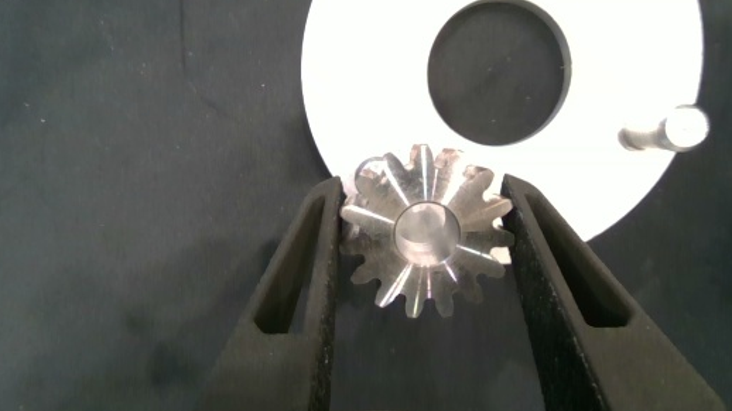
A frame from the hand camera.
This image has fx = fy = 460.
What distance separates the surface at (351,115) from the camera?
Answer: 15.9 centimeters from the camera.
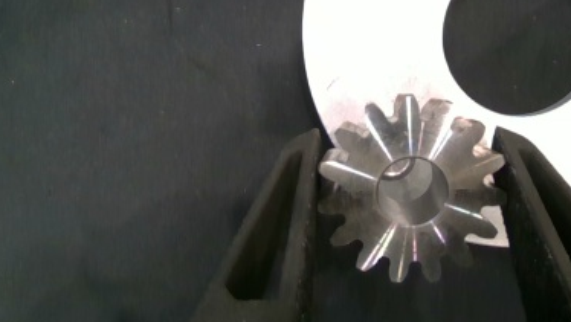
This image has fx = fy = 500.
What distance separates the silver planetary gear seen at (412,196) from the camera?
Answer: 10.5 centimeters from the camera.
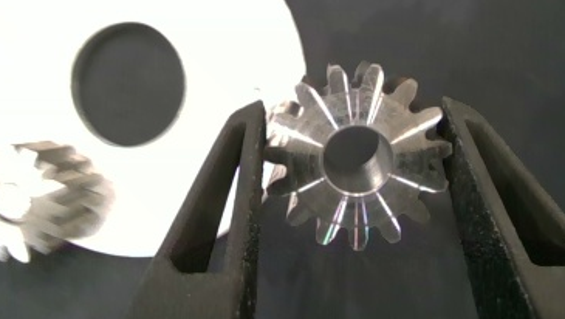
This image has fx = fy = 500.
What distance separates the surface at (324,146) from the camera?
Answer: 11.0 centimeters from the camera.
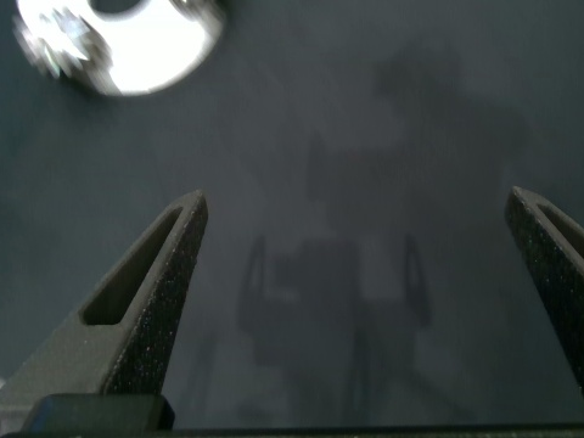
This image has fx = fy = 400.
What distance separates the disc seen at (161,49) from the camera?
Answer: 28.1 centimeters from the camera.
